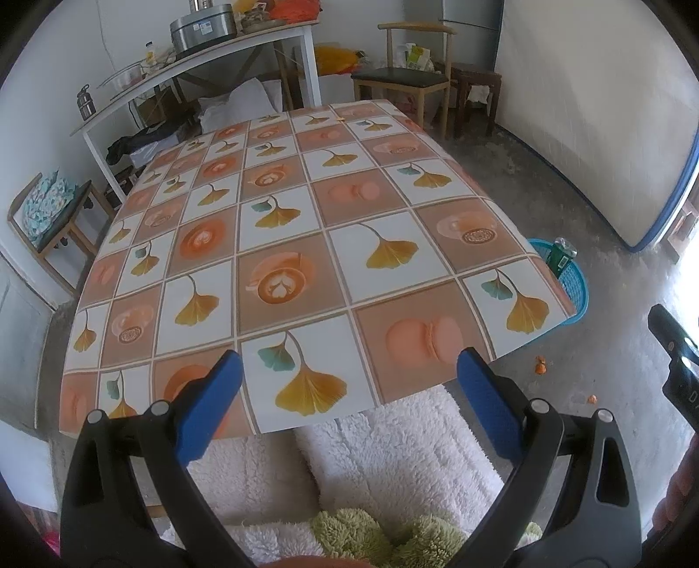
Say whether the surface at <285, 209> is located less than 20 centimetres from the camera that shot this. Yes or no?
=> No.
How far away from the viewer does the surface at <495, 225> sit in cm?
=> 26.0
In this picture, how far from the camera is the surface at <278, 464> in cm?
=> 18.5
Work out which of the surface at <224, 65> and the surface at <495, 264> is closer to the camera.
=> surface at <495, 264>
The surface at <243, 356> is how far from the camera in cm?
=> 19.7
